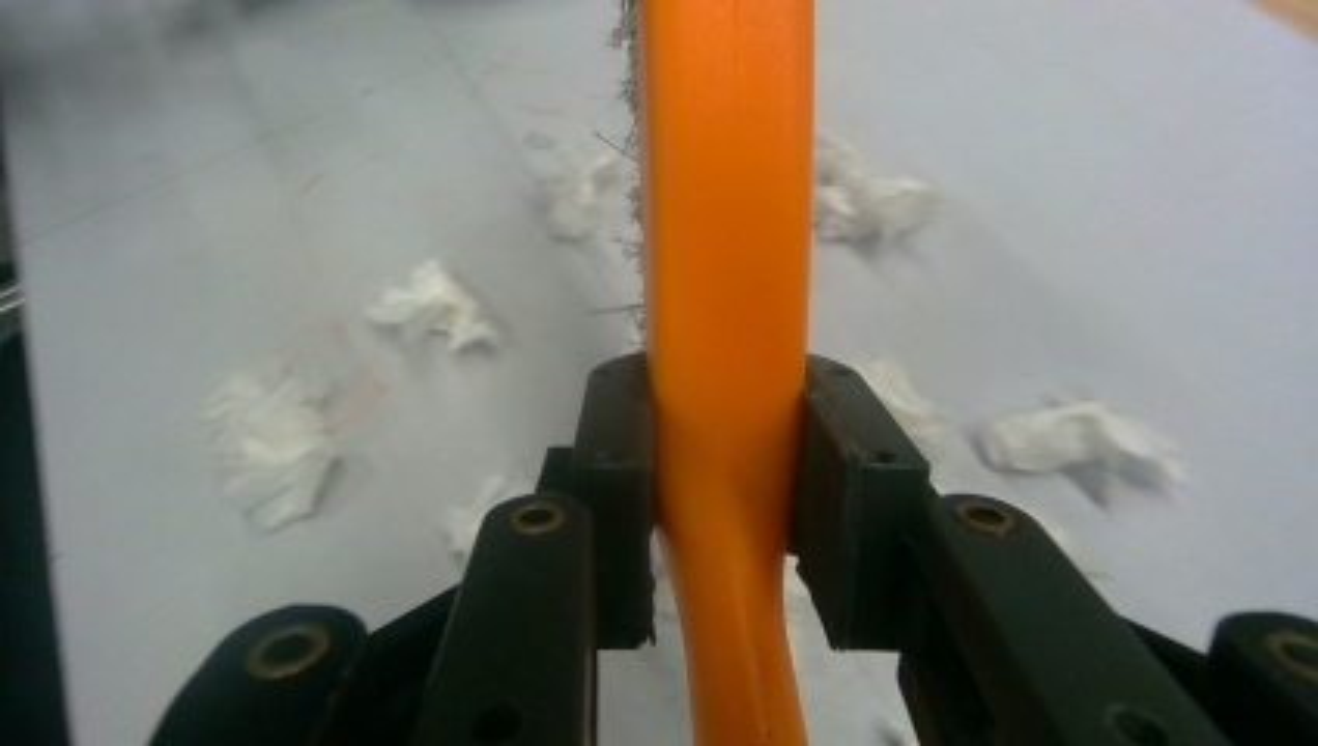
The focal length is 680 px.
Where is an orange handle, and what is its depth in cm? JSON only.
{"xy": [725, 48], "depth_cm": 8.2}
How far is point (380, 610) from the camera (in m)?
0.20
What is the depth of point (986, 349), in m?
0.22
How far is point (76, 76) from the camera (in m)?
0.32
